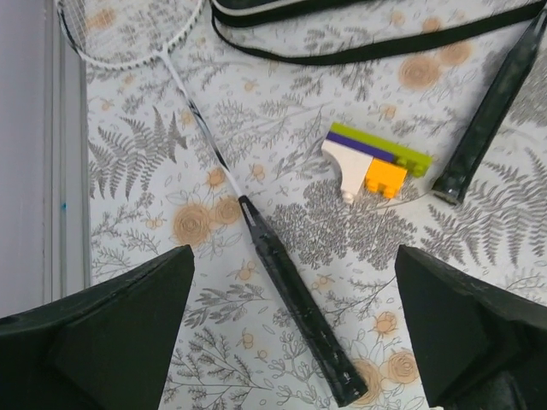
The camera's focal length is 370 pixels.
Q1. Along the gripper's axis, how far is the bag at <239, 19> ahead of the jaws?
A1. 339 millimetres

Q2. Which way is the bag at <239, 19>, left or right of the gripper jaws?
A2. left

Q3. Suppose you drive the end effector forward by 500 millimetres. Would you still come up short of the thin black strap at <423, 42>?
A3. no

Q4. Left of the end effector or right of it, where's the thin black strap at <423, 42>?
A4. right

